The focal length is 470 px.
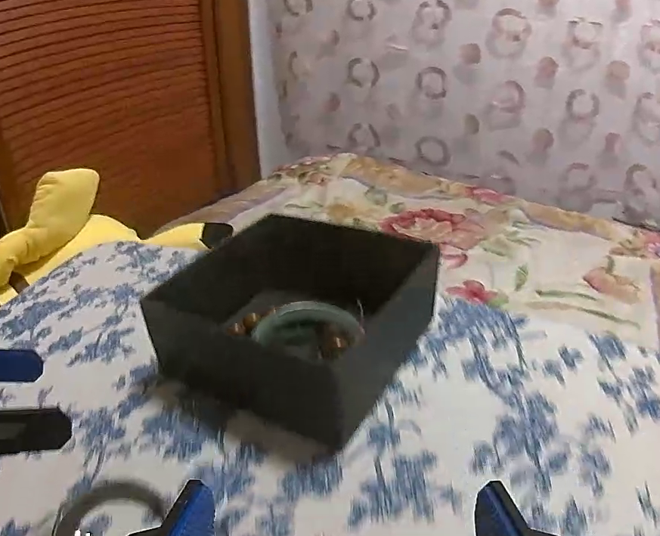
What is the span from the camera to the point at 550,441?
0.21m

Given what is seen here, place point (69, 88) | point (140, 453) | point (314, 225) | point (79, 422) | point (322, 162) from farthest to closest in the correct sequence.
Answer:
point (322, 162) → point (69, 88) → point (314, 225) → point (79, 422) → point (140, 453)

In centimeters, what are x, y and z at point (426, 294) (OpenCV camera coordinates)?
(5.6, 1.5, 27.0)

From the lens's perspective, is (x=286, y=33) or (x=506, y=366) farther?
(x=286, y=33)

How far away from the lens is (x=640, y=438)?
20.3 cm

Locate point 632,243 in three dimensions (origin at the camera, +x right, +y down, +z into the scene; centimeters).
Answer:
(80.3, -10.7, 106.8)

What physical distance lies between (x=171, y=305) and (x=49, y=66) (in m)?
0.87

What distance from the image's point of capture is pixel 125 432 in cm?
23.2

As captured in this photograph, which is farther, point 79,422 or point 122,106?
point 122,106

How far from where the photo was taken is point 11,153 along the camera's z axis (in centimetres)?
76.4

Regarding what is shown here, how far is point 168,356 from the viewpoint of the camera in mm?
255

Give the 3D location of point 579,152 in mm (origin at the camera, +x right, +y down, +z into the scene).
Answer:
(1041, -546, 1758)

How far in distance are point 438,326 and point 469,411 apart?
0.257 feet

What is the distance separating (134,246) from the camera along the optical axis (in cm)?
45.5

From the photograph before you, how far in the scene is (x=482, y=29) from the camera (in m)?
1.73

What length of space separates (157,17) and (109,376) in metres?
1.10

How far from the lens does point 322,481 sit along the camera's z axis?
0.20 metres

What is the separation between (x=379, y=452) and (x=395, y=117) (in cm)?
204.4

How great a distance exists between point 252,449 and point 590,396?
0.19 meters

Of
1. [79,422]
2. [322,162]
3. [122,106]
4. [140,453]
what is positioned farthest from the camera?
[322,162]

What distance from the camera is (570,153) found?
5.841 ft

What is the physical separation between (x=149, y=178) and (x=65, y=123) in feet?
1.00

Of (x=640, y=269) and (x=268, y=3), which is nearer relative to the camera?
(x=640, y=269)
